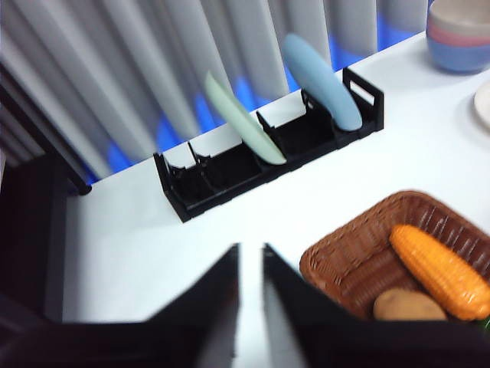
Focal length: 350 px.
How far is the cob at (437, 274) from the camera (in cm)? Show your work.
Real size ≈ 5.0 cm
Opposite edges: (425, 287), (457, 255)
Size in the image = √((457 - 425)² + (287 - 255)²) = 45 px
Depth = focal length · real size / size in the image = 350 · 5.0 / 45 = 38.9 cm
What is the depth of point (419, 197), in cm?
44.5
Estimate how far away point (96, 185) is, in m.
0.749
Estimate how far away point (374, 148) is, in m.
0.621
